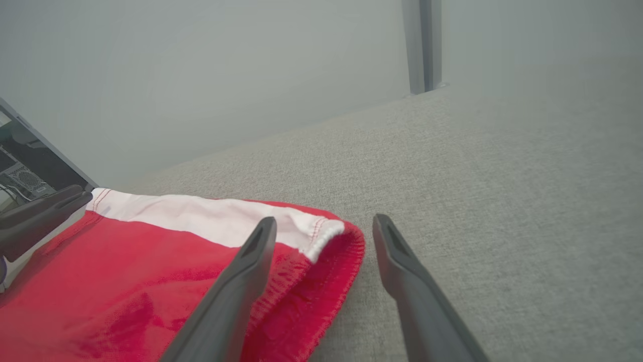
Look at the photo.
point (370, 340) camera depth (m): 0.111
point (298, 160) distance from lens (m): 0.247
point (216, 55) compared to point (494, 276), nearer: point (494, 276)
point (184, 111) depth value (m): 0.570
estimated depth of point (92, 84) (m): 0.519
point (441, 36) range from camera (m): 0.474
